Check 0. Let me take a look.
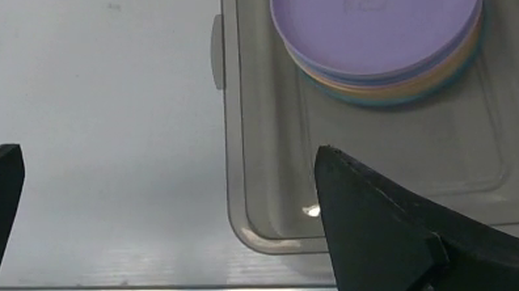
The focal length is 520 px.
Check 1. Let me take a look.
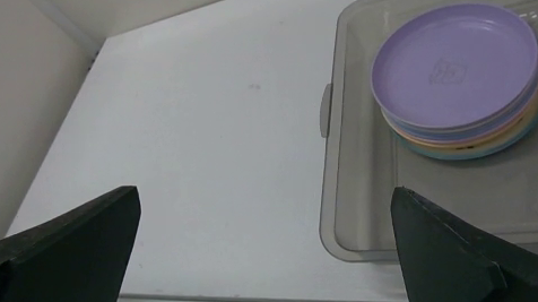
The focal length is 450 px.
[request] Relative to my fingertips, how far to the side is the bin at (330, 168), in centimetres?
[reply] 6.5 to the right
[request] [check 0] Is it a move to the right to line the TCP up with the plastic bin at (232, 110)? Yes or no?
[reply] Yes.
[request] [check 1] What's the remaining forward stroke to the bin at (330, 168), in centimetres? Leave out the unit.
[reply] 23.9
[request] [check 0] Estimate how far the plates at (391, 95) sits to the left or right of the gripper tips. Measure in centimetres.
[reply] 20.7 to the right
